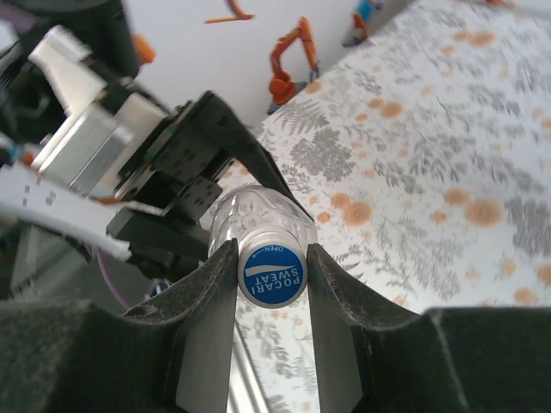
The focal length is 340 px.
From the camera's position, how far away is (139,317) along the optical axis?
0.069 meters

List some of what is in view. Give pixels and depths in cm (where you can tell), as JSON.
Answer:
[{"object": "clear bottle", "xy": [251, 213]}, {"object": "blue cap", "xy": [271, 274], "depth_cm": 13.7}]

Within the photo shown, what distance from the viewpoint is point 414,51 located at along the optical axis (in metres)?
0.676

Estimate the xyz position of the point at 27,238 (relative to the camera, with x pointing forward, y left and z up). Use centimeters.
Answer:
(107.3, 80.1, -10.8)

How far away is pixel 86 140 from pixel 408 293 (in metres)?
0.408

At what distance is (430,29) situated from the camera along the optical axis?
68.7 cm

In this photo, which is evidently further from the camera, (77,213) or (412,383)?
(77,213)

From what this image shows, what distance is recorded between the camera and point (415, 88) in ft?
2.037

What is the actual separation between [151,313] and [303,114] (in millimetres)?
706

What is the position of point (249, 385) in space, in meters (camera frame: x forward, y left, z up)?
(0.473, 0.039, -0.253)

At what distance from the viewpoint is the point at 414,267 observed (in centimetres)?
45.1

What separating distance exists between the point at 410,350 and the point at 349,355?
2.2cm

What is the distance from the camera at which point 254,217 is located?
0.560 feet

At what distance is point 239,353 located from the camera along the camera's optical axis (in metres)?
0.506

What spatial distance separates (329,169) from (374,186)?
3.85 inches

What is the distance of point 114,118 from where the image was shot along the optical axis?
164 mm

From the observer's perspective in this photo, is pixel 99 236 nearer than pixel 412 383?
No

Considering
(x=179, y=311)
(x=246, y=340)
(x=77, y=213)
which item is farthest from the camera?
(x=246, y=340)
